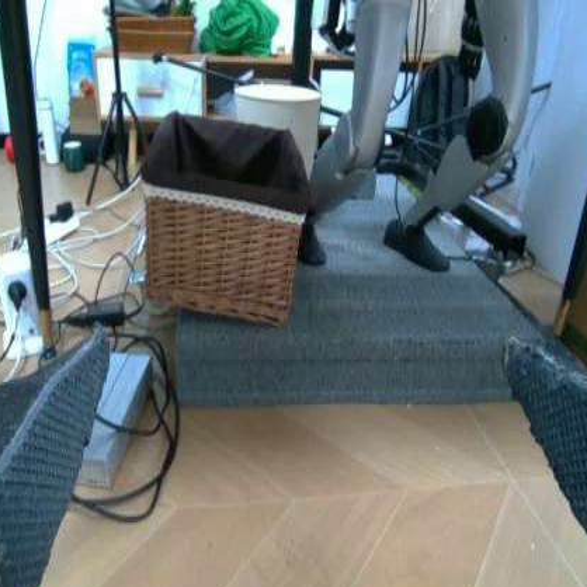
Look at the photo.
### Could you tell me how long the wicker basket at (222, 253) is in the real world? Roughly is fine. Don't use digits.
twenty-nine centimetres

